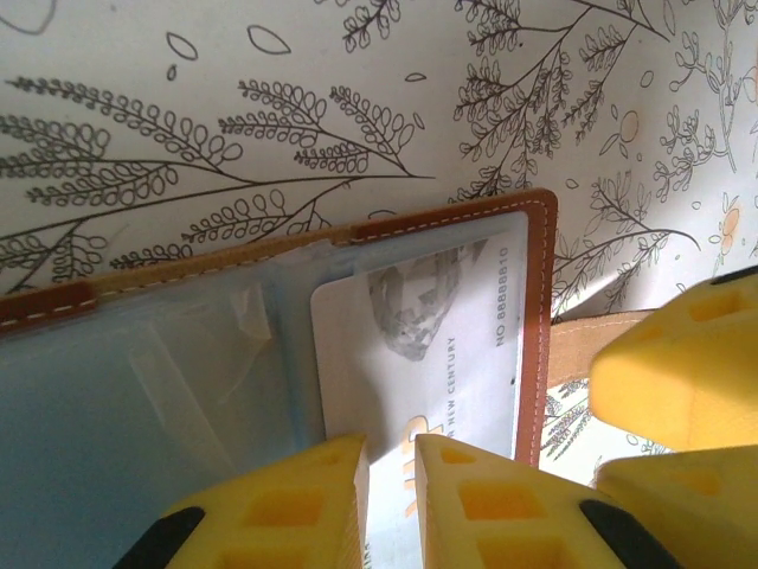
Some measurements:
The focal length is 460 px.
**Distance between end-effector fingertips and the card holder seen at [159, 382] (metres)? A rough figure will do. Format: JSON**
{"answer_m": 0.05}

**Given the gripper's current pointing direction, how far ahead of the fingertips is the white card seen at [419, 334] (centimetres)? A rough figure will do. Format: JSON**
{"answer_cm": 1}

